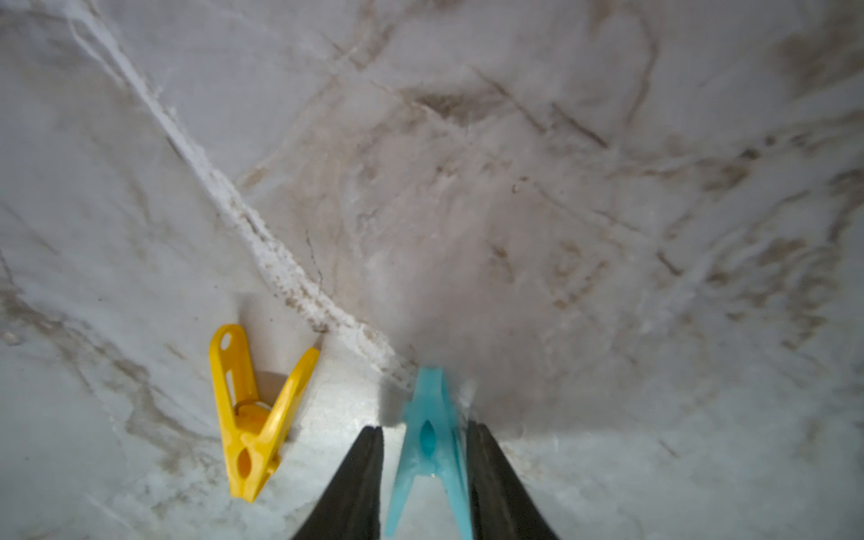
Question: Seen through the back of a slide of this image, which side holds the yellow clothespin @ (253, 428), left or right?
Answer: Right.

Question: Moving from the yellow clothespin @ (253, 428) to the teal clothespin @ (433, 454), does the horizontal pixel coordinate increase?
Answer: Yes.

